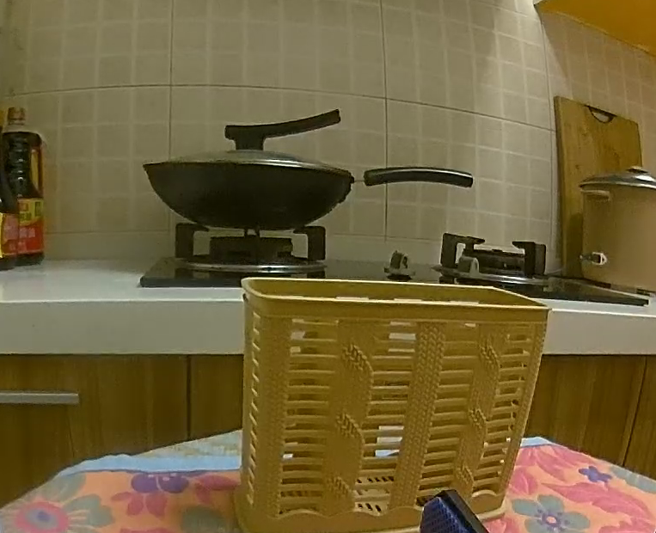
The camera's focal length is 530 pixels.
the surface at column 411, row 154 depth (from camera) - 1137 millimetres
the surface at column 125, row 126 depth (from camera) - 978 millimetres
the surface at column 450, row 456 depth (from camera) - 300 millimetres
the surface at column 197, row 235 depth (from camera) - 798 millimetres
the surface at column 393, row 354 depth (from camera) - 277 millimetres
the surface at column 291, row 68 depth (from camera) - 1056 millimetres
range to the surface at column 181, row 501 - 305 millimetres
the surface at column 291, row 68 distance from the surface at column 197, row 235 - 469 millimetres
